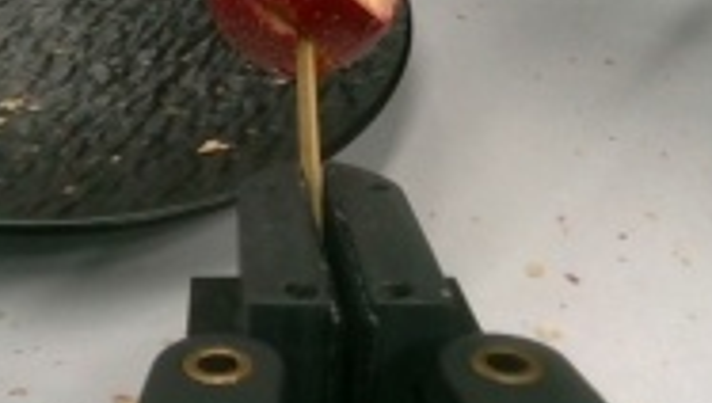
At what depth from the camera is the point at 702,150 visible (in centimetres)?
26.8

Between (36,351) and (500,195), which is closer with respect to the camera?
(36,351)

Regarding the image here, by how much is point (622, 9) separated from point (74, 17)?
7.81 inches

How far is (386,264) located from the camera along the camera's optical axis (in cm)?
8.5

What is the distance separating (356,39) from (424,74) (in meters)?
0.16

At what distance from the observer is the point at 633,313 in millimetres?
216

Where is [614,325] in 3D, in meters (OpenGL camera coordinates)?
(0.061, -0.030, -0.213)

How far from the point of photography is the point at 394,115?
0.826ft

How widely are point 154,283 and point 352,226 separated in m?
0.11

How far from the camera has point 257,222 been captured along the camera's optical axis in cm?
9.3

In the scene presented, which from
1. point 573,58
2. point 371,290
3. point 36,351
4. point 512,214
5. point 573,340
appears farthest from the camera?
point 573,58

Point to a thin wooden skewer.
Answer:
(306, 123)

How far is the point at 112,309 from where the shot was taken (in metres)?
0.18

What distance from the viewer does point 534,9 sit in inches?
12.15

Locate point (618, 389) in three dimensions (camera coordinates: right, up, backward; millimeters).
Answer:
(58, -43, -199)

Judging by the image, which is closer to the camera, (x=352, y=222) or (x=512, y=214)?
(x=352, y=222)

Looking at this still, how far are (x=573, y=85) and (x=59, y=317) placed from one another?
18.1 centimetres

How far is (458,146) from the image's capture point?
24.8 centimetres
